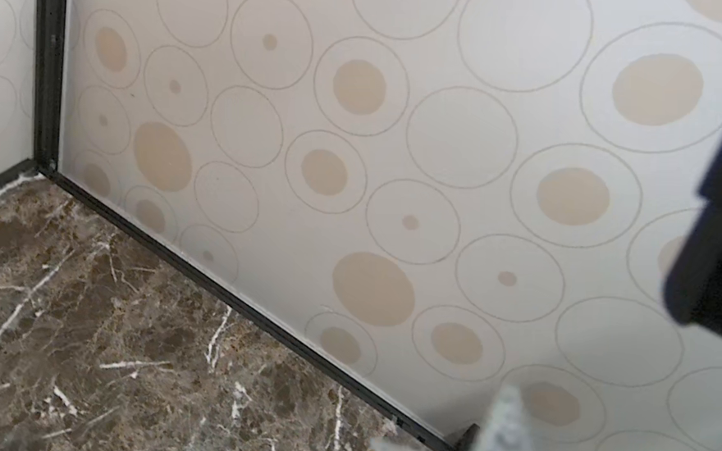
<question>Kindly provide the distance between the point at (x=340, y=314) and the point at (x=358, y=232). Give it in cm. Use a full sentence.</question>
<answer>The direct distance between the point at (x=340, y=314) and the point at (x=358, y=232) works out to 13.0 cm.</answer>
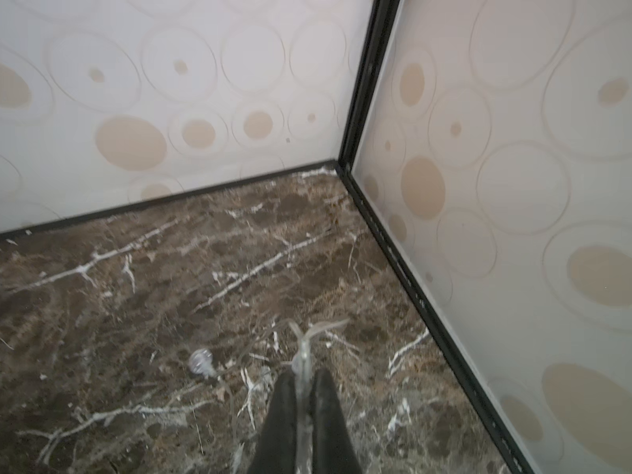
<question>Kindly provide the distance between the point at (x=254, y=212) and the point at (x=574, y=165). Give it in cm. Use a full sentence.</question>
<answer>The direct distance between the point at (x=254, y=212) and the point at (x=574, y=165) works out to 44.8 cm.</answer>
